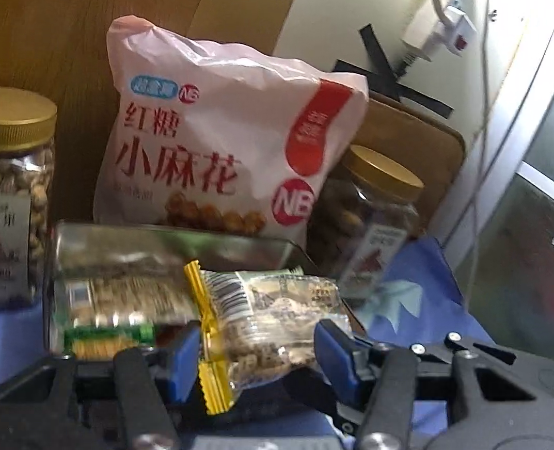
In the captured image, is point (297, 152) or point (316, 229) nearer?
point (297, 152)

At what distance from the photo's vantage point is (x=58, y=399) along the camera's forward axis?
0.070m

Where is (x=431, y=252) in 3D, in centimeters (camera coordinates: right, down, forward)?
(24.8, 4.3, 58.3)

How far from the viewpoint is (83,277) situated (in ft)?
0.674

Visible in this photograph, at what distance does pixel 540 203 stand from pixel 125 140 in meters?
0.570

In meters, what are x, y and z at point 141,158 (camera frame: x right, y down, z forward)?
(-0.103, -0.052, 0.278)

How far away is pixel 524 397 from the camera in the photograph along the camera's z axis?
7.0 centimetres

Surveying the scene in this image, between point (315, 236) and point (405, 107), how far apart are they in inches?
7.72

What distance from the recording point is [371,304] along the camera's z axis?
0.449 meters

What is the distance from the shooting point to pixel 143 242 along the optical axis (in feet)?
0.888

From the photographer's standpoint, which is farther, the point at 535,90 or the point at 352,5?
the point at 535,90

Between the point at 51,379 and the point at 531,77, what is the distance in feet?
2.254

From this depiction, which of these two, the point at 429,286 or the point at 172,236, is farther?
the point at 429,286

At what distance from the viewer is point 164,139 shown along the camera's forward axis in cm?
27.5

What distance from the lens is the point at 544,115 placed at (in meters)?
0.483

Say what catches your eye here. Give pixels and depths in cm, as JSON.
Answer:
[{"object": "open tin", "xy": [164, 247], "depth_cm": 27.8}]

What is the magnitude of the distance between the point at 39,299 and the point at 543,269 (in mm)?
642

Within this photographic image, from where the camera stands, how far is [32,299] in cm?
25.9
